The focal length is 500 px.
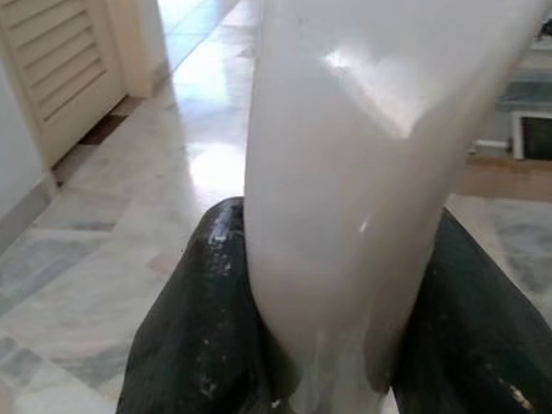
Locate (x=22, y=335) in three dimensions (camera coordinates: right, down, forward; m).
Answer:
(-0.566, 0.287, 1.083)

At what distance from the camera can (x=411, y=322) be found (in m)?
0.064

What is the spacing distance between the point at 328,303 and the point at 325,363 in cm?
1.0

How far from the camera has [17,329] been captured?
109.7cm

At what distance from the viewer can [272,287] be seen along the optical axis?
0.193 ft

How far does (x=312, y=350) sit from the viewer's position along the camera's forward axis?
2.39 inches

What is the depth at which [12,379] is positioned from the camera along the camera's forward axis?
3.259 ft

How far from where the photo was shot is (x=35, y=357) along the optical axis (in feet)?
3.385

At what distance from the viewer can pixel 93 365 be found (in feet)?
3.302

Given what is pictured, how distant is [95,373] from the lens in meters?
0.993

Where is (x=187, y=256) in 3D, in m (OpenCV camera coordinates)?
(-0.012, 0.007, 0.067)

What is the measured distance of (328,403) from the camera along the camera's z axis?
0.067m

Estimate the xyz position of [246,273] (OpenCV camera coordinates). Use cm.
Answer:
(-0.4, 0.8, 6.3)
